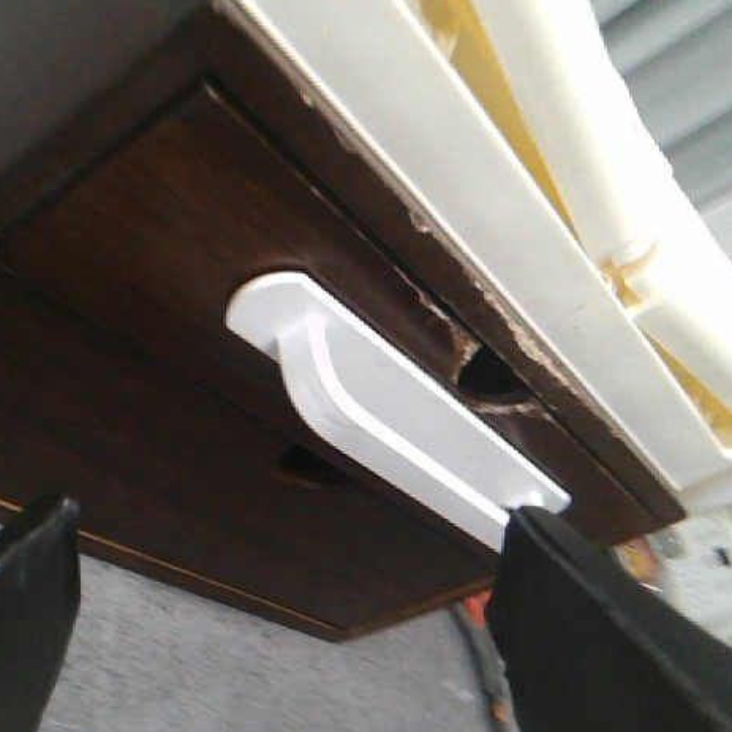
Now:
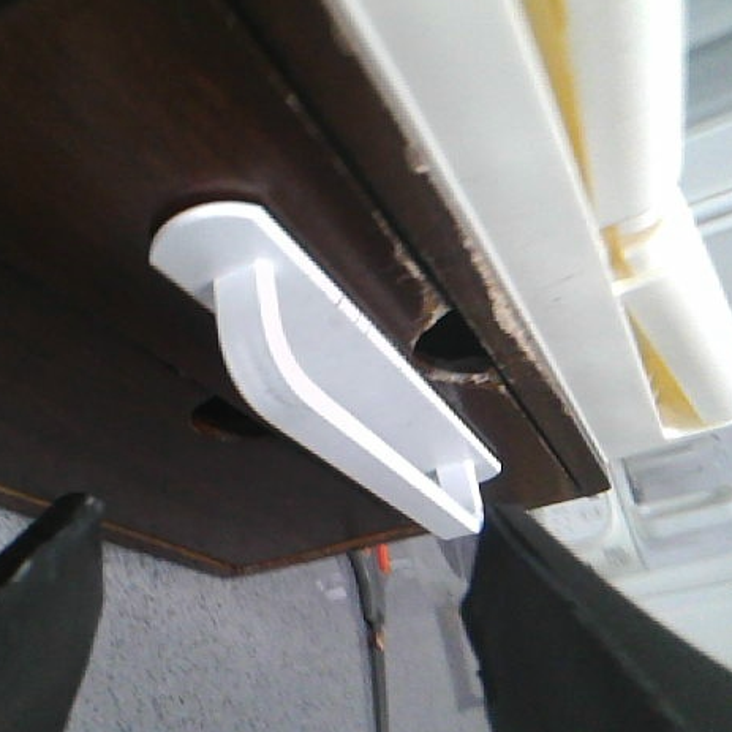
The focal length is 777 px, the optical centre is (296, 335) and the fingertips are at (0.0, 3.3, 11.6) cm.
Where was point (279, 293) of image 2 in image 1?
[329, 341]
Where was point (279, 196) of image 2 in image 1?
[318, 264]
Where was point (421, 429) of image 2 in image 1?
[481, 460]
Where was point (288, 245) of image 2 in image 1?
[331, 302]
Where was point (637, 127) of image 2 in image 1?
[601, 173]
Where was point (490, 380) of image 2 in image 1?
[534, 408]
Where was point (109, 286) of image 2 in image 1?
[199, 351]
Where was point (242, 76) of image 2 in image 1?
[278, 178]
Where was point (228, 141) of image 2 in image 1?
[275, 227]
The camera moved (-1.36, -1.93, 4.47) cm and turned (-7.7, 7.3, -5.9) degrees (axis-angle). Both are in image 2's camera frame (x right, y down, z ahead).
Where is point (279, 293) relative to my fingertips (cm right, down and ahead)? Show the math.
Match in image 1: (329, 341)
Lens distortion: small
Corrected for the turn = (329, 341) rotated by (7.7, -7.3, 5.9) degrees = (234, 234)
Parallax in y = 234 - 293 = -59 px
Pixels from centre = 234 - 335 = -101 px
Depth = (focal length * move down - pixels from centre * move ahead) / parallax = (777 * (-1.93) - (-101) * 4.47) / (-59) = (-1499.61 - (-451.47)) / (-59) = -1048.14 / (-59) = 17.8 cm
Right of the camera = (x - centre x) * depth / focal length = (279 - 296) * 17.8 / 777 = -0.4 cm
Down from the camera = (y - centre y) * depth / focal length = (293 - 335) * 17.8 / 777 = -1.0 cm
From the fingertips = (right, down, depth) - fingertips = (-0.4, -1.0, 17.8) - (0.0, 3.3, 11.6) = (-0.4, -4.3, 6.2) cm
Between the fingers? no
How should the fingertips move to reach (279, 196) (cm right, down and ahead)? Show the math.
Match in image 1: (318, 264)
Lens distortion: small
Corrected for the turn = (318, 264) rotated by (7.7, -7.3, 5.9) degrees = (231, 154)
Parallax in x = 231 - 279 = -48 px
Pixels from centre = 231 - 296 = -65 px
Depth = (focal length * move right - pixels from centre * move ahead) / parallax = (777 * (-1.36) - (-65) * 4.47) / (-48) = (-1056.72 - (-290.55)) / (-48) = -766.17 / (-48) = 16.0 cm
Right of the camera = (x - centre x) * depth / focal length = (279 - 296) * 16.0 / 777 = -0.4 cm
Down from the camera = (y - centre y) * depth / focal length = (196 - 335) * 16.0 / 777 = -2.9 cm
From the fingertips = (right, down, depth) - fingertips = (-0.4, -2.9, 16.0) - (0.0, 3.3, 11.6) = (-0.4, -6.2, 4.4) cm
Between the fingers? no
